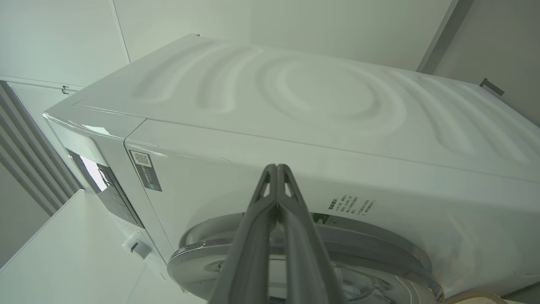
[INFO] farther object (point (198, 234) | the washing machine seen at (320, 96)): The washing machine seen at (320, 96)
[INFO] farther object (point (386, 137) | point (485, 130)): Point (485, 130)
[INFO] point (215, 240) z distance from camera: 25.3 centimetres
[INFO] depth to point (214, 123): 24.5 centimetres
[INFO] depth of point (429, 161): 25.3 centimetres
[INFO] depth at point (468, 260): 27.4 centimetres
